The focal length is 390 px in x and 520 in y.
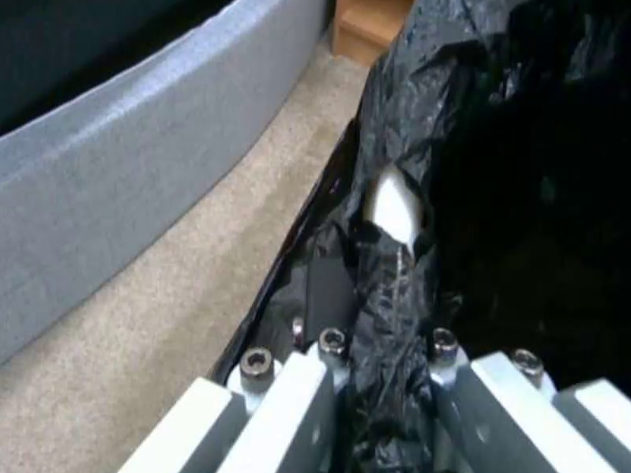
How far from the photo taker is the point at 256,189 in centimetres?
65.9

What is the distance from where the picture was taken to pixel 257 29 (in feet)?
2.015

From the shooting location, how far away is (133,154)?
1.626 ft

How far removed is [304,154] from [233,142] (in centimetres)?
13.4

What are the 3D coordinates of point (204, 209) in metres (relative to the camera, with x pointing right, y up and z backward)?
(-0.176, 0.032, -0.627)

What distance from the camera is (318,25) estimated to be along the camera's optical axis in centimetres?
86.1

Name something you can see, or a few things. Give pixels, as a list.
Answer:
- crinkly black bag (392, 313)

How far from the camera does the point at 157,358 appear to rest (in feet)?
1.614

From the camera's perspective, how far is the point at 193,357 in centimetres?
49.7

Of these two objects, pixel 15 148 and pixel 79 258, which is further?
pixel 79 258

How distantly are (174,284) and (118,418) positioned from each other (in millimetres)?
150

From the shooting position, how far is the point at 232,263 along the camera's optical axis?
57.8cm

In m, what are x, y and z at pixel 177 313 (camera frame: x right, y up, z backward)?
(-0.186, -0.078, -0.528)

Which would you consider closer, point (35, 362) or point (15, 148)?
point (15, 148)

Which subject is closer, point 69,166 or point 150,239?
point 69,166

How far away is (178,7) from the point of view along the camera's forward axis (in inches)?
20.62

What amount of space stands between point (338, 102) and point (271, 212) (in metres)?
0.277

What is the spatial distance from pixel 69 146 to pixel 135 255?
6.38 inches
